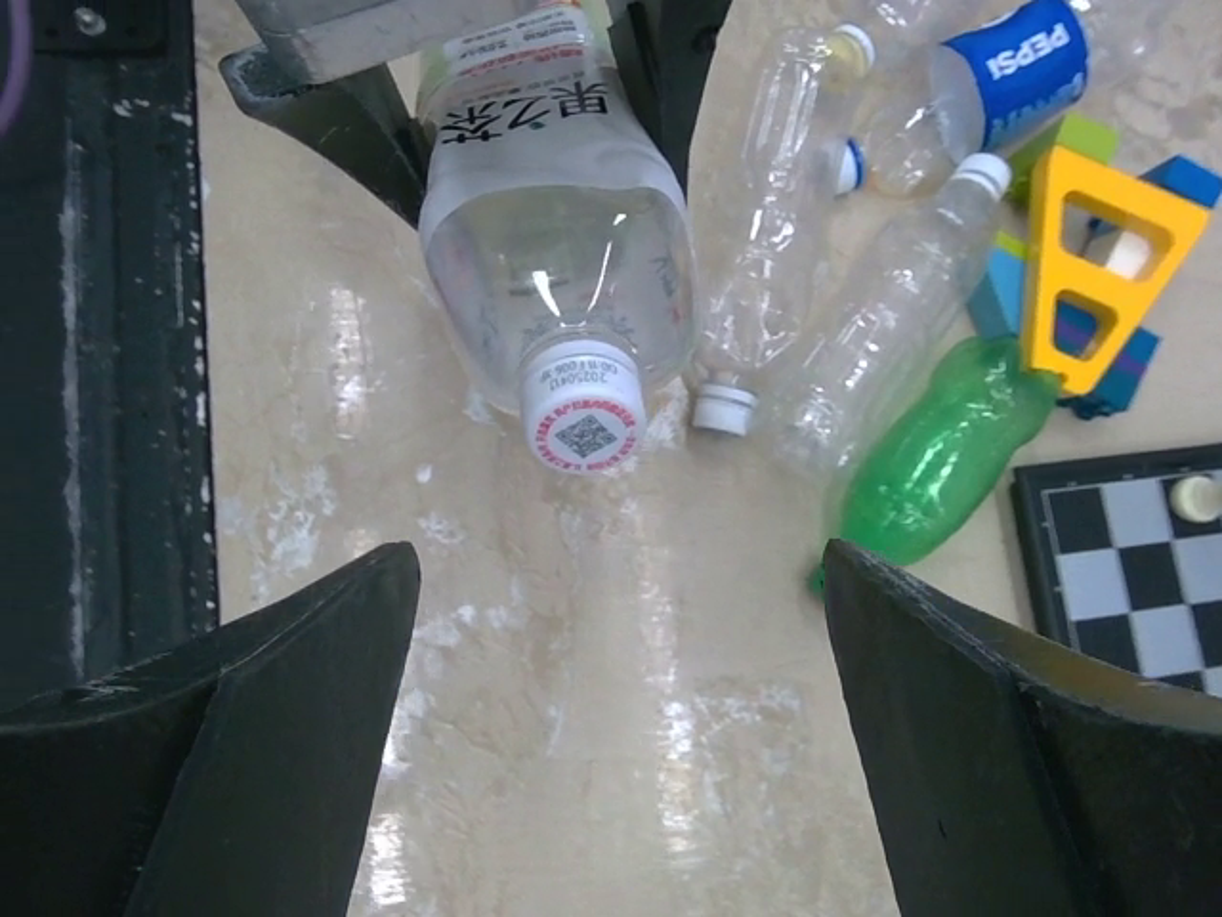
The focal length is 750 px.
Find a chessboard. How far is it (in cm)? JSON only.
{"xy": [1121, 574], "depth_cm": 40.8}
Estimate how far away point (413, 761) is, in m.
0.376
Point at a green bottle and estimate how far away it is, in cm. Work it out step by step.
Pixel: (936, 467)
Edges: (901, 417), (992, 490)
Apparent size = √((992 − 901)² + (490 − 417)²) = 117 px
Real size ≈ 5.7 cm
Distance = focal length × real size ÷ apparent size = 750 × 5.7 ÷ 117 = 36.5 cm
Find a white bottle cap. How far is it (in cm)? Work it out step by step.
Pixel: (986, 170)
Edges: (965, 161), (1009, 184)
Apparent size = √((1009 − 965)² + (184 − 161)²) = 50 px
Real size ≈ 2.7 cm
Distance = focal length × real size ÷ apparent size = 750 × 2.7 ÷ 50 = 40.5 cm
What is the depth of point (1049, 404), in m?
0.372
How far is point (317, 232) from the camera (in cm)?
41.3
